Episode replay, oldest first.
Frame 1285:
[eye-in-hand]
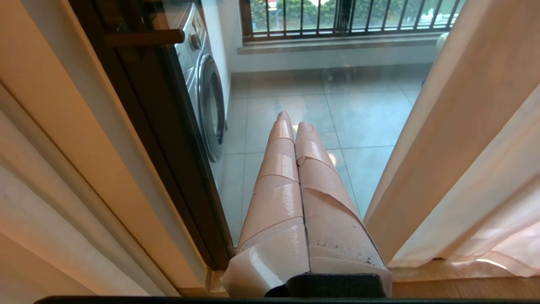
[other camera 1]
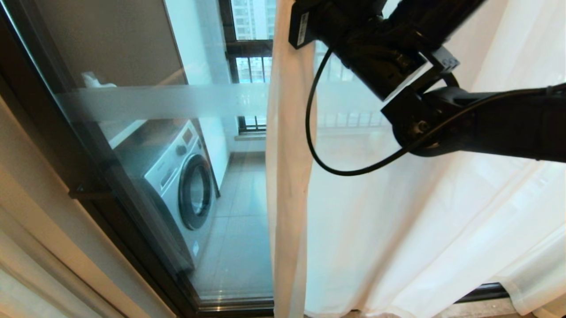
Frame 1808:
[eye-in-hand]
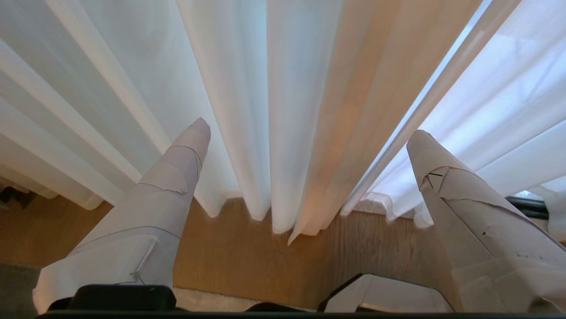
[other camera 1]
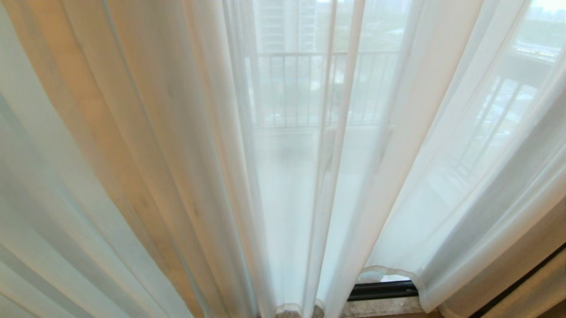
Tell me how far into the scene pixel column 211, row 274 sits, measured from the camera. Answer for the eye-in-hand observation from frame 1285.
Along the camera's viewing axis, pixel column 211, row 274 is 1140 mm out.

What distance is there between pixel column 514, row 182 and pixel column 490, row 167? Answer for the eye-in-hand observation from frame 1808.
As the crow flies, pixel column 514, row 182 to pixel column 490, row 167 is 93 mm.

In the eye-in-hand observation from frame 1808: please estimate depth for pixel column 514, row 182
The z-distance from the camera to pixel column 514, row 182 is 783 mm.

